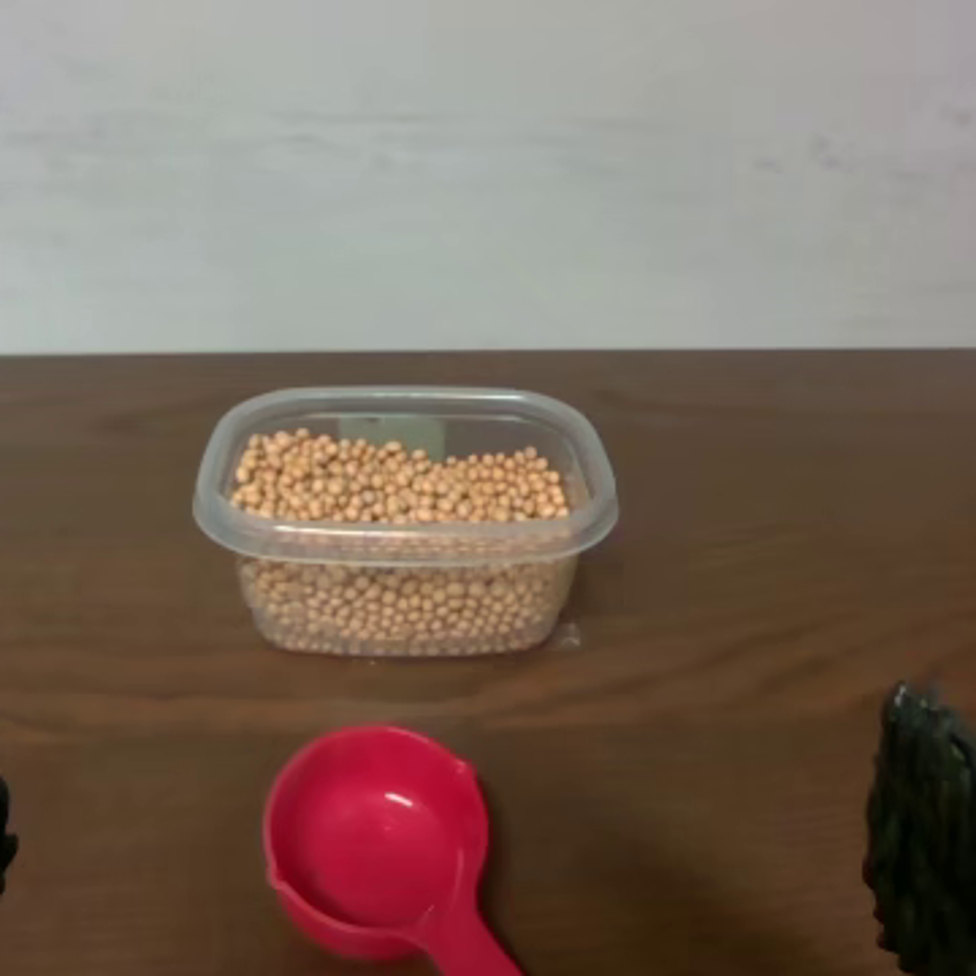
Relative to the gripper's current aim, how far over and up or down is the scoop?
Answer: Approximately 0.5 inches left and 5.3 inches down.
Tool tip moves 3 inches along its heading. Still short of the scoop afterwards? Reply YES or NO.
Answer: YES
